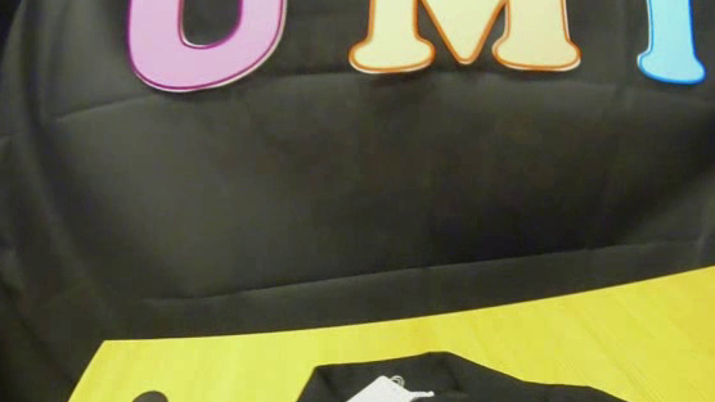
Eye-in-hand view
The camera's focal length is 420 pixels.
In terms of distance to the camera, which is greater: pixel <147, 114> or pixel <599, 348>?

pixel <147, 114>

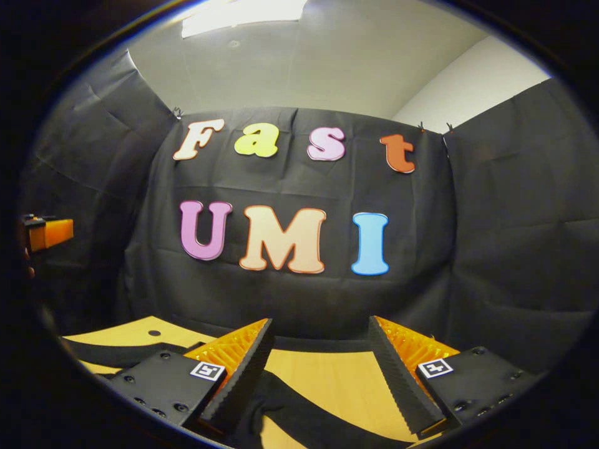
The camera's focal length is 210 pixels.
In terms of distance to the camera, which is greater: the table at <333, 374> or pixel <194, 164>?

pixel <194, 164>

